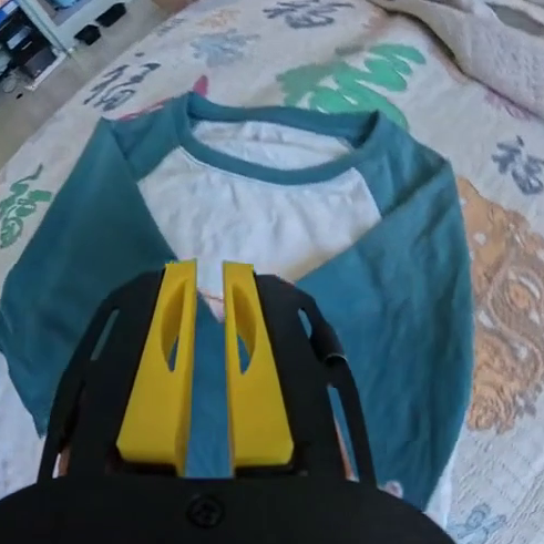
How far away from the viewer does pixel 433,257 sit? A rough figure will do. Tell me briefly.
Pixel 433,257 lies at roughly 9 in from the camera.
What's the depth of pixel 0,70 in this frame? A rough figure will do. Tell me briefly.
The range from the camera to pixel 0,70 is 54 in.
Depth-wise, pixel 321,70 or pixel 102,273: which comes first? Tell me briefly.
From the camera's viewpoint, the closer of pixel 321,70 and pixel 102,273 is pixel 102,273.
